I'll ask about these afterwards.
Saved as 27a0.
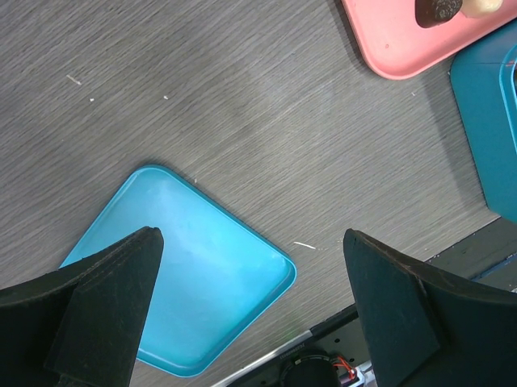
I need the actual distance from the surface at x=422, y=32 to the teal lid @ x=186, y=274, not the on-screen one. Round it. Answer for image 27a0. 30 centimetres
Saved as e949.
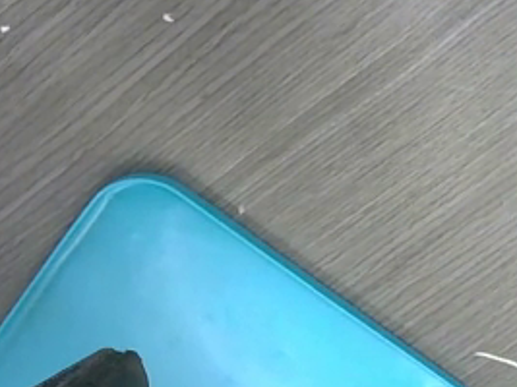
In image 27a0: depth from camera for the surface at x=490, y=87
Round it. 24 centimetres
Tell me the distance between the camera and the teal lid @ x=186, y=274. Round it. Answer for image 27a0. 31 centimetres
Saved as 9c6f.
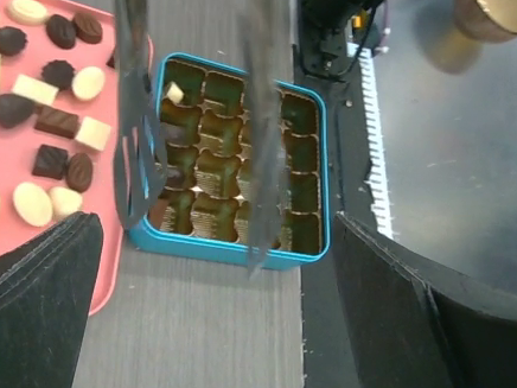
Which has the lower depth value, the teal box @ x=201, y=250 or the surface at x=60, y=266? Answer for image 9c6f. the surface at x=60, y=266
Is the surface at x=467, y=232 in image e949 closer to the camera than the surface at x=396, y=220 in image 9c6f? yes
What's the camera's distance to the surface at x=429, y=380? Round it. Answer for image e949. 31 centimetres
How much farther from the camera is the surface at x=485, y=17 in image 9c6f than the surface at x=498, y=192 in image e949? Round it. 41 centimetres
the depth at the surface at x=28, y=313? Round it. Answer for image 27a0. 6 centimetres
